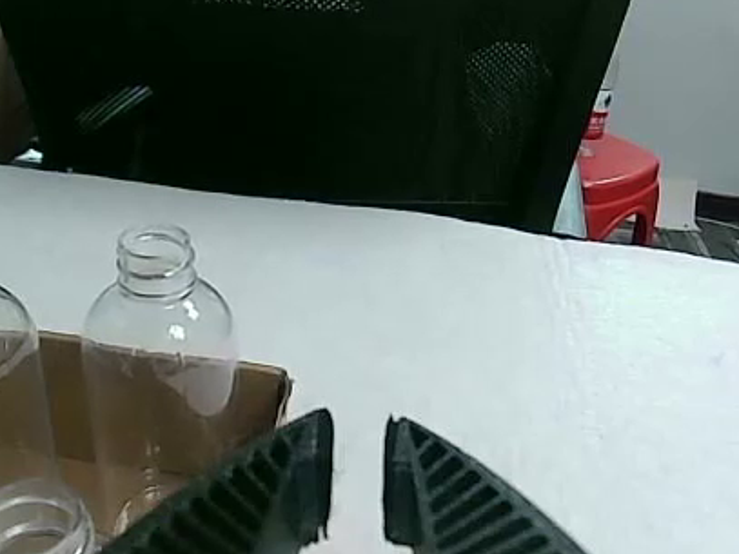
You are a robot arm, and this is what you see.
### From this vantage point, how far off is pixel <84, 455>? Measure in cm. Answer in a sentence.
I'd estimate 32.3 centimetres.

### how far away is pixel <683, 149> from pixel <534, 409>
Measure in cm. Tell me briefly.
Around 218.7 centimetres, point to point.

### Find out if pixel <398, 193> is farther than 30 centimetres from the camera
yep

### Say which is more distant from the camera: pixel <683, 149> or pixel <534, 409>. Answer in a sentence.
The more distant is pixel <683, 149>.

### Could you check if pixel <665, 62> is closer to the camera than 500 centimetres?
yep

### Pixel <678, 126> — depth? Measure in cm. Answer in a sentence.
I'd estimate 231.8 centimetres.

